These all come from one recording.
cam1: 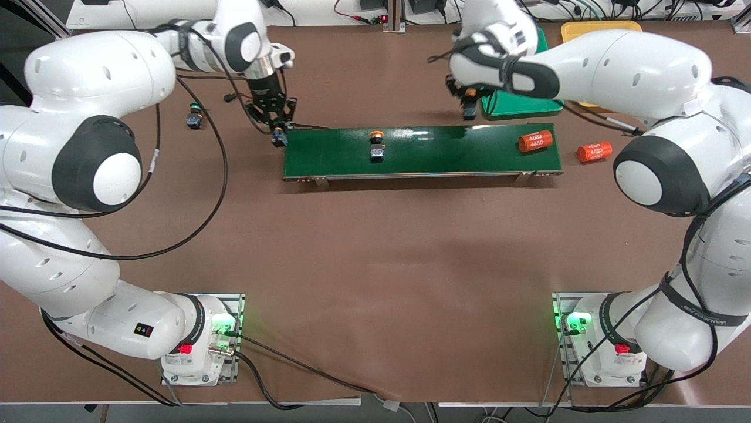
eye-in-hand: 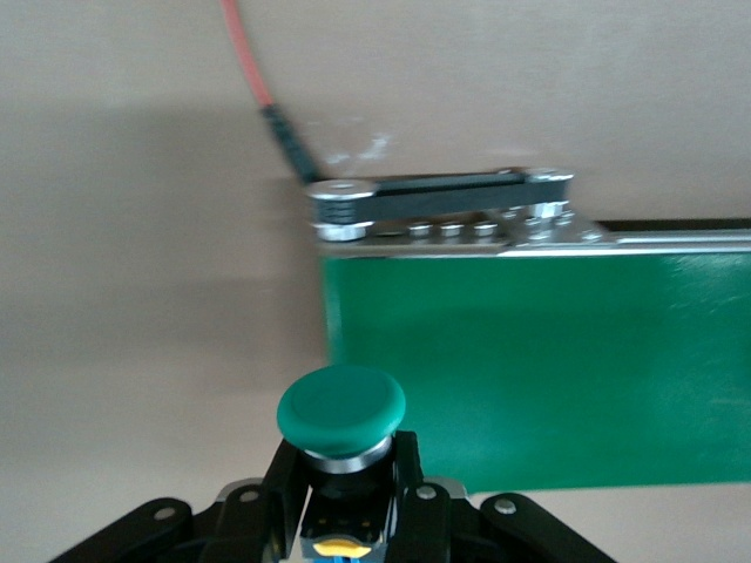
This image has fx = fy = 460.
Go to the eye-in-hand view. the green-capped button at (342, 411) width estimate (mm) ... 37
